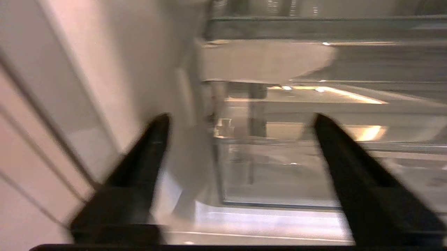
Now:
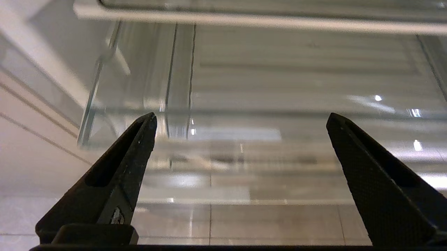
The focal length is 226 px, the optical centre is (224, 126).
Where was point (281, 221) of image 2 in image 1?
out of view
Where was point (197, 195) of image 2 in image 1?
out of view
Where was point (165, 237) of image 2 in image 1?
out of view
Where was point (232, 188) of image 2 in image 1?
out of view
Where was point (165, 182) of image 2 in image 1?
out of view
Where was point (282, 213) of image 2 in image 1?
out of view
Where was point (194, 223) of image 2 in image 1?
out of view
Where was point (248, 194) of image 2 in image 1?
out of view
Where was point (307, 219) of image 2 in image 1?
out of view
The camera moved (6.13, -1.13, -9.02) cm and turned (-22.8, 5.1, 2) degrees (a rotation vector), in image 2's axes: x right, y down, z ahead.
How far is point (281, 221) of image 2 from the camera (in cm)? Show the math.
Same point in image 1: out of view, so can't triangulate
Depth ≈ 96.4 cm
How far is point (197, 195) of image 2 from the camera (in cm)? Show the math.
Same point in image 1: out of view, so can't triangulate
Depth ≈ 30.9 cm
